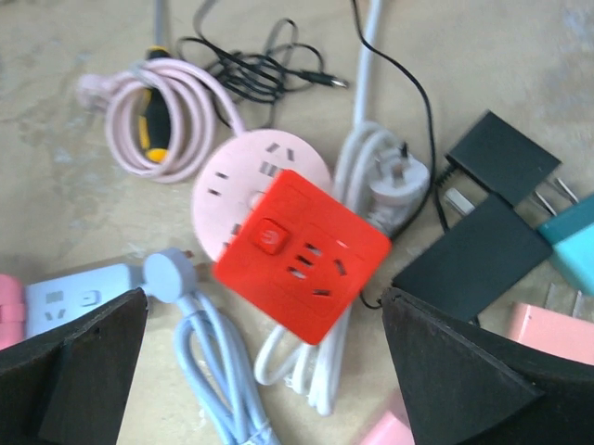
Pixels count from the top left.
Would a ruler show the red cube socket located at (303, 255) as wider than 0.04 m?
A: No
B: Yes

B

